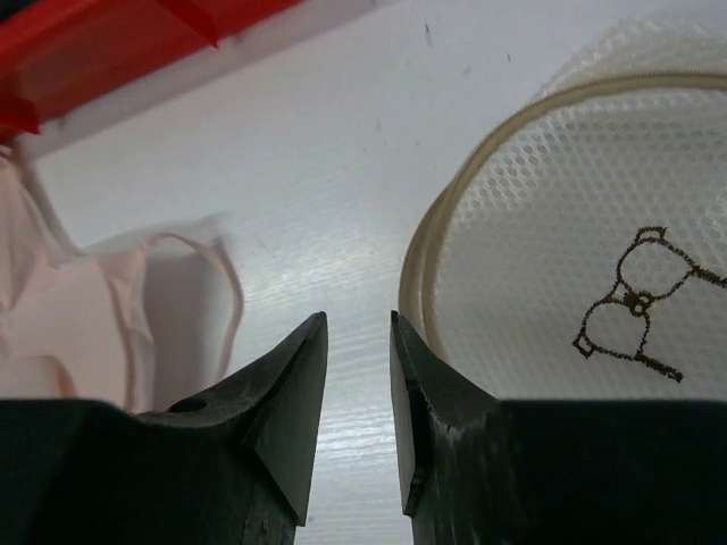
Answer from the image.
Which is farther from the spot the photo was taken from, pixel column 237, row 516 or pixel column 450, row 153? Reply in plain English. Between pixel column 237, row 516 and pixel column 450, row 153, the more distant from the lens is pixel column 450, row 153.
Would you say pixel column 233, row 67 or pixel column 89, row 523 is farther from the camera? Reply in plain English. Comparing pixel column 233, row 67 with pixel column 89, row 523, the object at greater depth is pixel column 233, row 67.
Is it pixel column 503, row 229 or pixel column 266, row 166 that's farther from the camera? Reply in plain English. In terms of distance to the camera, between pixel column 503, row 229 and pixel column 266, row 166 the larger belongs to pixel column 266, row 166.
